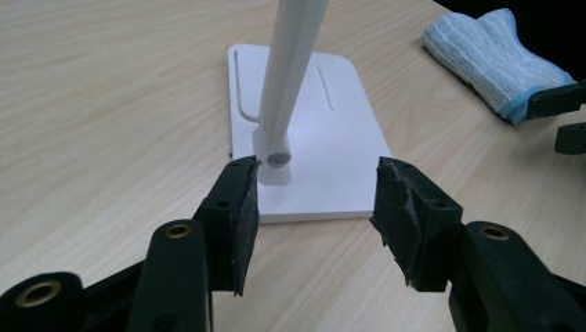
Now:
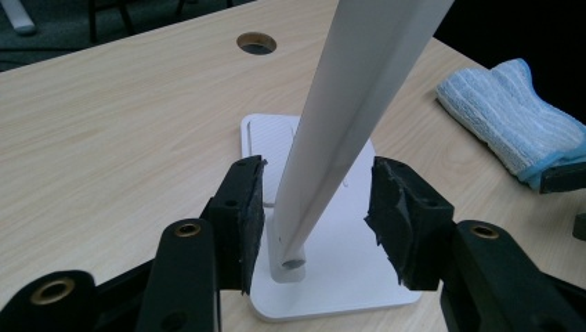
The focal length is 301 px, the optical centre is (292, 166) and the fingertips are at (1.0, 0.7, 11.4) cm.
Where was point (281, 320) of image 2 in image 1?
[268, 219]
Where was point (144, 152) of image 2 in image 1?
[130, 76]
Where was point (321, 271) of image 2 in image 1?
[307, 175]
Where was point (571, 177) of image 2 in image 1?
[557, 100]
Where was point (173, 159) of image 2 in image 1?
[160, 84]
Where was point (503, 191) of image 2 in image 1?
[486, 126]
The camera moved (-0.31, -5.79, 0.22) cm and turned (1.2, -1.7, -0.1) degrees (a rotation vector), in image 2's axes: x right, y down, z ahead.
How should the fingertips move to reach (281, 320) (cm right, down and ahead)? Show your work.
In image 1: (268, 219)
Lens distortion: small
Corrected for the turn = (268, 219) rotated by (-1.2, 1.7, 0.1) degrees = (277, 225)
Disparity in y = 225 - 320 = -95 px
Pixels from centre = 225 - 166 = 59 px
Depth = (focal length * move down - pixels from centre * move ahead) / disparity = (301 * (-5.79) - 59 * 0.22) / (-95) = (-1742.79 - 12.98) / (-95) = -1755.77 / (-95) = 18.5 cm
Right of the camera = (x - centre x) * depth / focal length = (281 - 292) * 18.5 / 301 = -0.7 cm
Down from the camera = (y - centre y) * depth / focal length = (320 - 166) * 18.5 / 301 = 9.5 cm
Offset = (right, down, depth) - fingertips = (-0.7, 9.5, 18.5) - (1.0, 0.7, 11.4) = (-1.7, 8.8, 7.1) cm
Between the fingers? no
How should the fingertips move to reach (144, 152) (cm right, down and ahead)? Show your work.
In image 1: (130, 76)
Lens distortion: small
Corrected for the turn = (130, 76) rotated by (-1.2, 1.7, 0.1) degrees = (142, 84)
Disparity in y = 84 - 152 = -68 px
Pixels from centre = 84 - 166 = -82 px
Depth = (focal length * move down - pixels from centre * move ahead) / disparity = (301 * (-5.79) - (-82) * 0.22) / (-68) = (-1742.79 - (-18.04)) / (-68) = -1724.75 / (-68) = 25.4 cm
Right of the camera ≈ -12.6 cm
Down from the camera ≈ -1.1 cm
Offset = (right, down, depth) - fingertips = (-12.6, -1.1, 25.4) - (1.0, 0.7, 11.4) = (-13.6, -1.8, 14.0) cm
Between the fingers? no
